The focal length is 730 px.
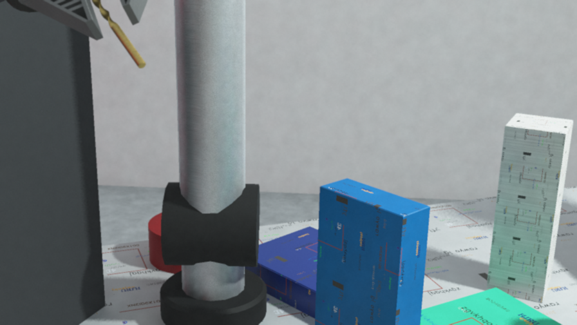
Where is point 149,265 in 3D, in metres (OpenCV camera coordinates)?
(-0.180, 0.133, 0.945)

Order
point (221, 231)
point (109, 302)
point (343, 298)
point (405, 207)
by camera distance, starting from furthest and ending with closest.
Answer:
point (109, 302) → point (221, 231) → point (343, 298) → point (405, 207)

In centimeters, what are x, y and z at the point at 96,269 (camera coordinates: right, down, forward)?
(-21.4, 12.0, 81.9)

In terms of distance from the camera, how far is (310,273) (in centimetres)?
86.0

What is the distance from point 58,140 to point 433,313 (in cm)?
44.4

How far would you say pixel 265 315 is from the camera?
83.0 centimetres

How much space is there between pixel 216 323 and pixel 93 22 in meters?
0.503

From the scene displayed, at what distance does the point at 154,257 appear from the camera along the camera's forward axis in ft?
3.077

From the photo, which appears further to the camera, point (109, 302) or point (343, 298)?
point (109, 302)

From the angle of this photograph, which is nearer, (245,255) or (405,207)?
(405,207)

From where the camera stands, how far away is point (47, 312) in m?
0.751

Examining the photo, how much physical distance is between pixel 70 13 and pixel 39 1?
0.021 m

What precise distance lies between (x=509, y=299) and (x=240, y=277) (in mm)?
318

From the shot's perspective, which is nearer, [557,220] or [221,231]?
[221,231]

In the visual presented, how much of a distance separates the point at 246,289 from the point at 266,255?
0.317 ft

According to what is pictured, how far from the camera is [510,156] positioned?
84.2 centimetres

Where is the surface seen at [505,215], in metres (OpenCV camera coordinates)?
(0.255, 0.063, 0.863)

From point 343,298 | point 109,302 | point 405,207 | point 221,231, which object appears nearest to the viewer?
point 405,207

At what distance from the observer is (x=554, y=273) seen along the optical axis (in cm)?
95.1

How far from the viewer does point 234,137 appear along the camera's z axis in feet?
2.434

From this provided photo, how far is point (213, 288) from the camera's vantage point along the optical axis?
2.573 ft

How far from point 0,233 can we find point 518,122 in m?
0.570

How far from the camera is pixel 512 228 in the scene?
864mm
